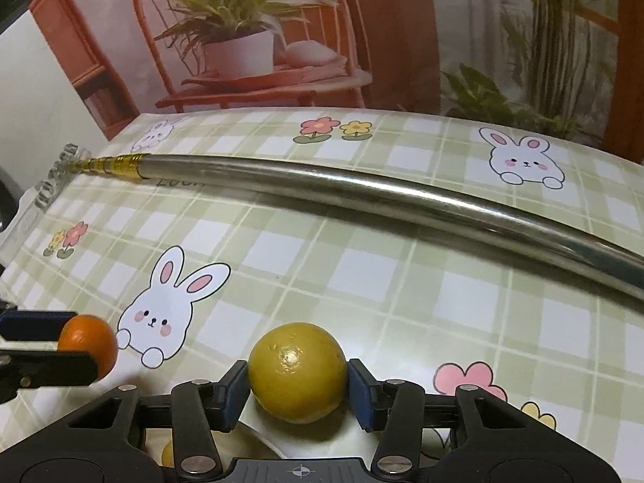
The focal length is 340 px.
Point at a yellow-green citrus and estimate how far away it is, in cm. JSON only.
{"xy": [297, 372], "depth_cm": 12.6}
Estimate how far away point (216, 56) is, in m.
0.487
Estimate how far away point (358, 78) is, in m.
0.456
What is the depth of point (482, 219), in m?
0.174
